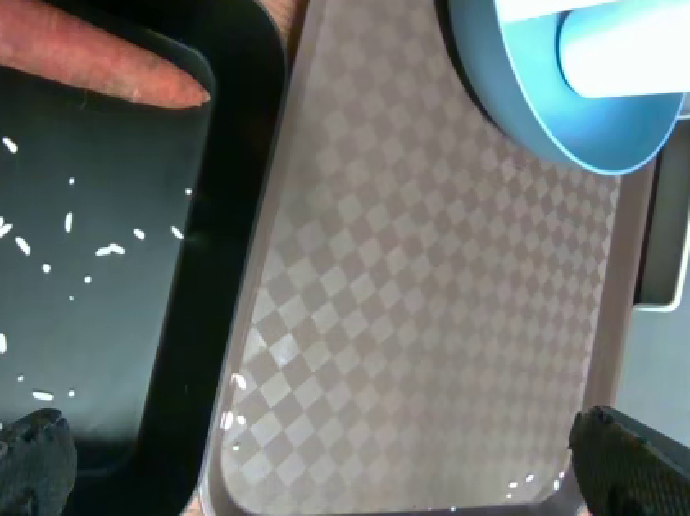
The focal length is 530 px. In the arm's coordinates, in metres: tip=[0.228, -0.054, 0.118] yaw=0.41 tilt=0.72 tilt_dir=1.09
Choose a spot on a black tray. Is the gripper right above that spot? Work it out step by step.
Black tray: pixel (140, 331)
Going straight down, the gripper lands at: (129, 330)
Error right in the picture ≈ 0.004 m
Error up in the picture ≈ -0.001 m
Picture right, in the arm's axes = (cos(yaw), sin(yaw)) = (cos(0.41), sin(0.41)) = (0.917, 0.399)
Picture up, in the arm's axes = (-sin(yaw), cos(yaw)) = (-0.399, 0.917)
Move = error right × picture right + error up × picture up = 0.004 × (0.917, 0.399) + (-0.001) × (-0.399, 0.917) = (0.004, 0.001) m
New position = tip + move = (0.228, -0.054) + (0.004, 0.001) = (0.232, -0.053) m
Length of the move = √(0.004² + 0.001²) = 0.004 m
Lined up (within 0.02 m)? 0.004 < 0.02, so yes
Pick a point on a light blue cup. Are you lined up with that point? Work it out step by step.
Light blue cup: pixel (605, 133)
Going straight down, the gripper lands at: (129, 330)
Error right in the picture ≈ 0.279 m
Error up in the picture ≈ 0.101 m
Picture right, in the arm's axes = (cos(yaw), sin(yaw)) = (cos(0.41), sin(0.41)) = (0.917, 0.399)
Picture up, in the arm's axes = (-sin(yaw), cos(yaw)) = (-0.399, 0.917)
Move = error right × picture right + error up × picture up = 0.279 × (0.917, 0.399) + 0.101 × (-0.399, 0.917) = (0.216, 0.204) m
New position = tip + move = (0.228, -0.054) + (0.216, 0.204) = (0.444, 0.150) m
Length of the move = √(0.216² + 0.204²) = 0.297 m
Lined up (within 0.02 m)? 0.297 ≥ 0.02, so no
